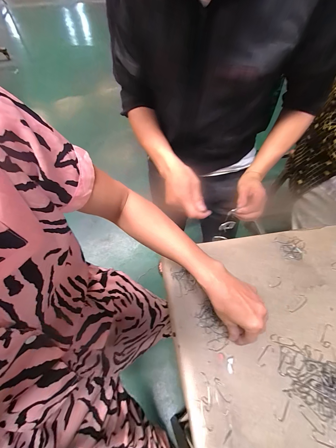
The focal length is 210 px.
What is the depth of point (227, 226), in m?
0.487
